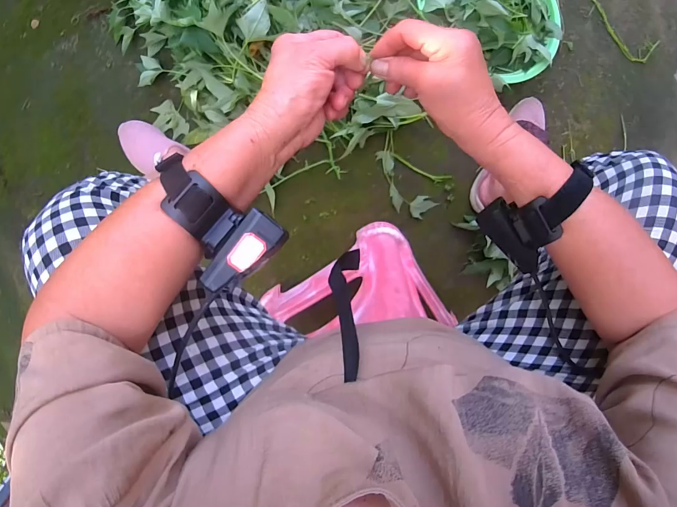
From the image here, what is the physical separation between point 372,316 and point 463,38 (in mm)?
386

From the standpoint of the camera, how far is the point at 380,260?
0.650m

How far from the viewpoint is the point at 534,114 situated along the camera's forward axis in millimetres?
654

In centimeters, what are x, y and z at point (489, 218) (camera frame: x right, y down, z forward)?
(13.3, -3.0, 31.8)

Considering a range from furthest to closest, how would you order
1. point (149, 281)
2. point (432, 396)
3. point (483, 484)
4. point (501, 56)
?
point (501, 56), point (149, 281), point (432, 396), point (483, 484)

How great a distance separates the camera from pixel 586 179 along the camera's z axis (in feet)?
0.825

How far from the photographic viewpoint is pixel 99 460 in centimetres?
14.4

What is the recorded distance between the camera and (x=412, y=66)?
26.7 cm

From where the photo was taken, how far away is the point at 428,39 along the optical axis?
24.8 cm

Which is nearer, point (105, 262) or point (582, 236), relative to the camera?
point (105, 262)

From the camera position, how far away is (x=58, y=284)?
21.8 centimetres

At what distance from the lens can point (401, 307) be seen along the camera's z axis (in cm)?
53.6

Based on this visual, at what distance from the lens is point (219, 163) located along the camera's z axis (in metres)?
0.253

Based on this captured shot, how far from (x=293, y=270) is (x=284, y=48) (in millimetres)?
569

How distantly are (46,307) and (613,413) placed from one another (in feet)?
1.304

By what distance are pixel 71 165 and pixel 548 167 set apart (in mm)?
938

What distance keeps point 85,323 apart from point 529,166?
335 mm

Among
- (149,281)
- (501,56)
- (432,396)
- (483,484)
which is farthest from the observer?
(501,56)

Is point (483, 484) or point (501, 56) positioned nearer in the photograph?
point (483, 484)

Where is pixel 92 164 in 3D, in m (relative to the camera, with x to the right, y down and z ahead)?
(-0.562, -0.205, 0.731)

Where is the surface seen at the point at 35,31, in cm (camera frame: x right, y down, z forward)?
(-75.0, -56.6, 61.2)

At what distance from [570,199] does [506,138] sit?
6.7 cm

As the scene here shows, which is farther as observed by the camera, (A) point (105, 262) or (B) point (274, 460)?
(A) point (105, 262)
